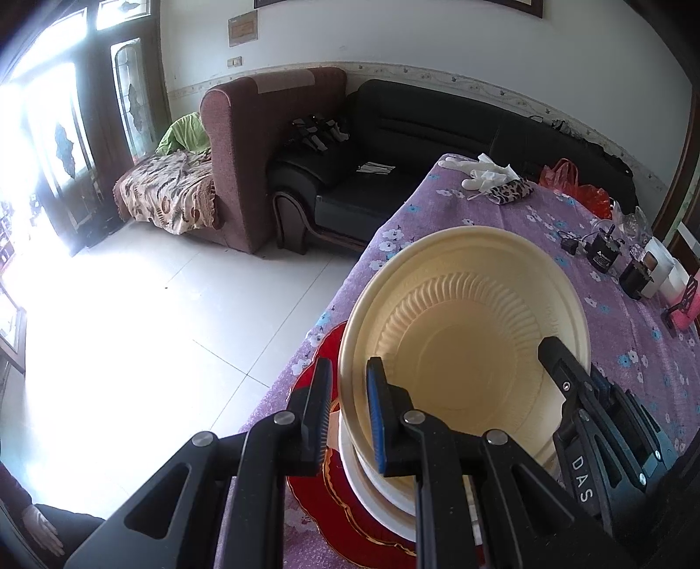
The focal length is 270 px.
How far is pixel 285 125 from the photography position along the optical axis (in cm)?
107.0

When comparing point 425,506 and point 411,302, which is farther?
point 411,302

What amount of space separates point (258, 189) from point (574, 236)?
4.122ft

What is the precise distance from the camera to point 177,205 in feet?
4.146

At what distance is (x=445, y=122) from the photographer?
1158mm

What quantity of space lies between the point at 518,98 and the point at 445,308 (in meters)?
1.713

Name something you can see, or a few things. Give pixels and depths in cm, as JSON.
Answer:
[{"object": "red plate", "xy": [320, 504], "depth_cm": 11.7}]

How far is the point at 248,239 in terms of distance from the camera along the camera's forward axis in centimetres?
131.8

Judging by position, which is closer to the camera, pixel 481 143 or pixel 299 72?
pixel 299 72

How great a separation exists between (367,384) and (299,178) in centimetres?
118.1

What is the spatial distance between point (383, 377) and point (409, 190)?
1.215 metres

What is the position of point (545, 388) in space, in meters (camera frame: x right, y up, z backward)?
(0.123, -0.059, -0.129)

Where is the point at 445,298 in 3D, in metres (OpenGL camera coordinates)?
(0.054, -0.002, -0.145)

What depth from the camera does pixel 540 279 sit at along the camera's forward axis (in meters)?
0.129

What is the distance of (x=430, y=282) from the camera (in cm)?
14.0

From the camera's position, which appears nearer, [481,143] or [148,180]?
[481,143]

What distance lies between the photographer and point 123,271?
1.341 metres

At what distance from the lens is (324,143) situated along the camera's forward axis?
3.755 feet
